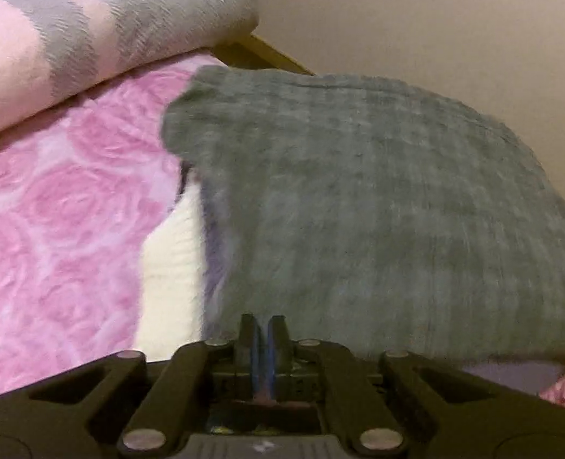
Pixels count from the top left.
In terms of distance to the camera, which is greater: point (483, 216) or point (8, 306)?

Point (8, 306).

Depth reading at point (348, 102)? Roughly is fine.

258 mm.

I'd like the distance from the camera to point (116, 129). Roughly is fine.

451 mm.

